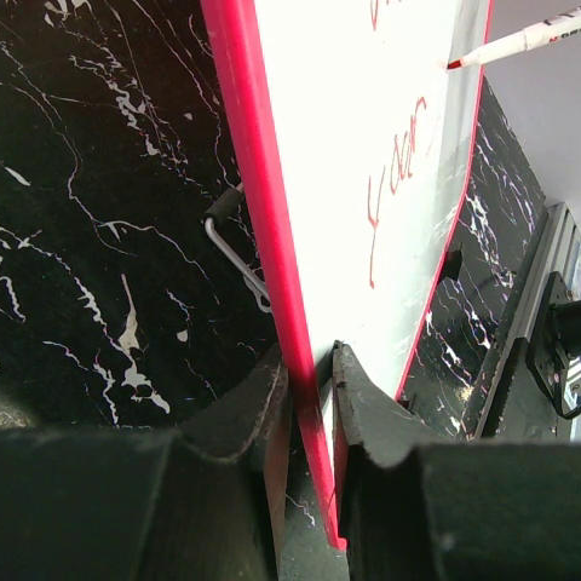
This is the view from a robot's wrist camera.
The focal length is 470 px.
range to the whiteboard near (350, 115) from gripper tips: 72 mm.
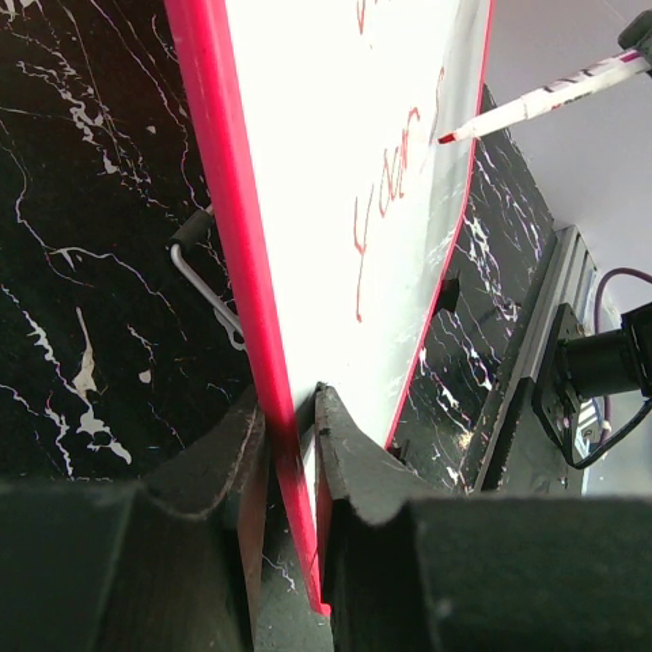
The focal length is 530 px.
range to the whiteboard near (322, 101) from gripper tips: 78 mm.
